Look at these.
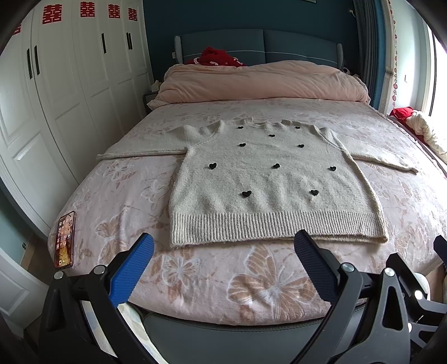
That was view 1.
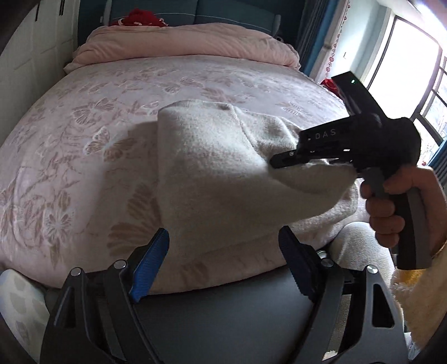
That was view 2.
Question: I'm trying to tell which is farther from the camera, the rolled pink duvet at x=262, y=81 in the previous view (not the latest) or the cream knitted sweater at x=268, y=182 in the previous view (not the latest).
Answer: rolled pink duvet

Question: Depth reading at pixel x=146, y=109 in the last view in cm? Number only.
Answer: 33.1

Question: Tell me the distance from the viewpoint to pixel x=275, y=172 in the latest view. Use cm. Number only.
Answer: 17.9

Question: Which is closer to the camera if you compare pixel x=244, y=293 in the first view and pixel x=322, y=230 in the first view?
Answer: pixel x=244, y=293 in the first view

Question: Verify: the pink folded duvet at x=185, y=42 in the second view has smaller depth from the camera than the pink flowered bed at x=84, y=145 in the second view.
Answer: No

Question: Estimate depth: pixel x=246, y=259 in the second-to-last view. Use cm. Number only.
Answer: 26.3

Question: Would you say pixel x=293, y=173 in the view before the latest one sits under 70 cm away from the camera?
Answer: Yes

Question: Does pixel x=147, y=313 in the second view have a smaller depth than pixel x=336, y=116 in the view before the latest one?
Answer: Yes

